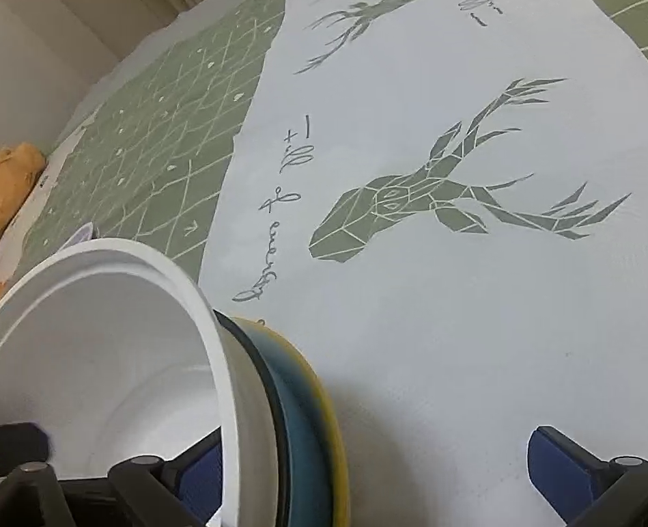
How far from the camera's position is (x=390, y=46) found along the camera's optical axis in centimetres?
38.3

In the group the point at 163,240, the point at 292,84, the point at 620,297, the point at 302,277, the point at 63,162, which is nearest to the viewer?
the point at 620,297

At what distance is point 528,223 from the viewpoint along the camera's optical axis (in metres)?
0.203

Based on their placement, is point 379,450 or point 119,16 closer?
point 379,450

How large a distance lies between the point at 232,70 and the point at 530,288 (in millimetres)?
511

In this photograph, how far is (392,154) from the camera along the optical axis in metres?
0.288

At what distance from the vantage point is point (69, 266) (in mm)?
142

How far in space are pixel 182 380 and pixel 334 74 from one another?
1.032 feet

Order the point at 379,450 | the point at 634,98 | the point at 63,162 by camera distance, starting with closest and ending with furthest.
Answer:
the point at 379,450 < the point at 634,98 < the point at 63,162

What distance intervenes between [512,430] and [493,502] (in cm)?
2.5

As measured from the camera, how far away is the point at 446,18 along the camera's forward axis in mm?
362

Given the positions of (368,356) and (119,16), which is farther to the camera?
(119,16)

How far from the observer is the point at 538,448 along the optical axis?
11.5 centimetres

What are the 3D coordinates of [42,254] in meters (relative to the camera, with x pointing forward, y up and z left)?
(0.658, 0.021, 0.408)

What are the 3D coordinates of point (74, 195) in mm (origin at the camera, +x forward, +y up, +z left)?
(722, 111, 388)

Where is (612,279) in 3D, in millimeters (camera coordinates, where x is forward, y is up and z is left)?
(165, -4, -105)

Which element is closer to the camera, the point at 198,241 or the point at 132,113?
the point at 198,241

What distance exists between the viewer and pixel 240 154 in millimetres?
413

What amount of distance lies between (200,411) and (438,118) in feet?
0.685

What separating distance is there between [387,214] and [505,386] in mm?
118

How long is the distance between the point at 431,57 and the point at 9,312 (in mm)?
303

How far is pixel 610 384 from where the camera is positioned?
5.67 inches

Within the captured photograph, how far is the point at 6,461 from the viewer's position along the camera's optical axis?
147mm
